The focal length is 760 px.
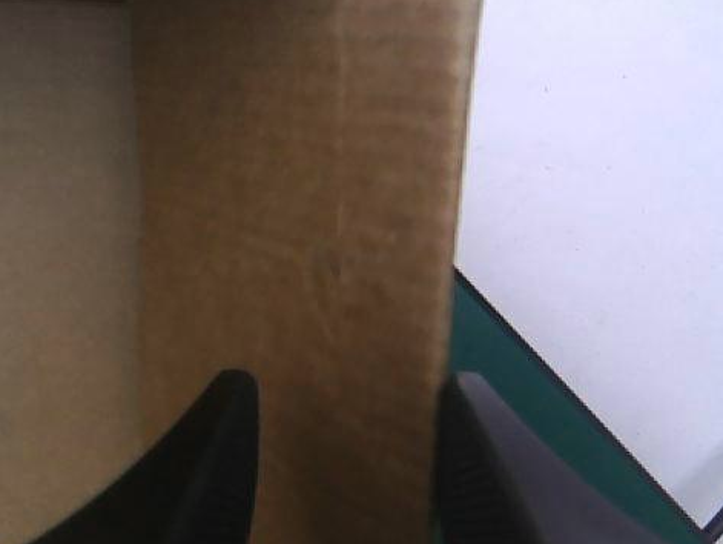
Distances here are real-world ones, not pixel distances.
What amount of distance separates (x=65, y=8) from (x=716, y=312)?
231mm

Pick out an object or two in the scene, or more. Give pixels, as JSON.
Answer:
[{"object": "tray wall", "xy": [306, 169]}]

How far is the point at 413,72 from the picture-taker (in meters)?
0.102

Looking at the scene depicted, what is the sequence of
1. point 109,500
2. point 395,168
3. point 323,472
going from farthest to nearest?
1. point 323,472
2. point 395,168
3. point 109,500

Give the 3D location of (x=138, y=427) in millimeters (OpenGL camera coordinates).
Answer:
(-67, -47, -231)

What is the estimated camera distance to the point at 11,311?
214mm

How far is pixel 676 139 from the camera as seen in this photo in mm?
251

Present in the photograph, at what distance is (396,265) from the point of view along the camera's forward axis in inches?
4.41

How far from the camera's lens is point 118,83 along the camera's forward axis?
204 mm

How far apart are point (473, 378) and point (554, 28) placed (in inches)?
6.09

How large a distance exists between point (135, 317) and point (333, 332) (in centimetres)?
11.3

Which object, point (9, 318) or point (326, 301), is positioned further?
point (9, 318)

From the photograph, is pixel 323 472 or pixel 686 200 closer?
pixel 323 472

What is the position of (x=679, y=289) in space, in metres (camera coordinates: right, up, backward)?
(0.109, -0.006, -0.267)

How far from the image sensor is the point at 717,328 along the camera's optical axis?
27.3 cm

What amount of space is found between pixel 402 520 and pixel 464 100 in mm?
66

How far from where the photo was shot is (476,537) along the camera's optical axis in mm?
99

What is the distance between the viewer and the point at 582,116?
0.243 m
